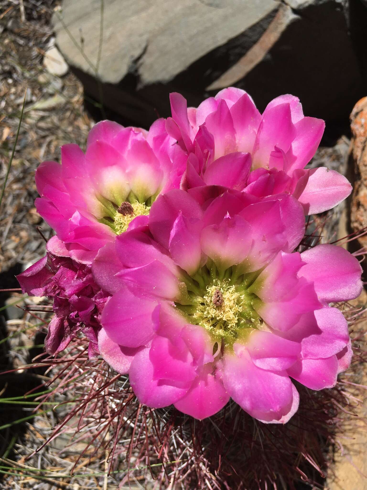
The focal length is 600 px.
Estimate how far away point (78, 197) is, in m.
0.213
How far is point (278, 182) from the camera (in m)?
0.190
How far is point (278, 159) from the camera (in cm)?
19.4
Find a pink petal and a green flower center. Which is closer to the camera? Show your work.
Pink petal: pixel (258, 389), depth ~ 18.1 cm
Green flower center: pixel (221, 303), depth ~ 20.7 cm
Comparison: 18.1 < 20.7
Answer: pink petal
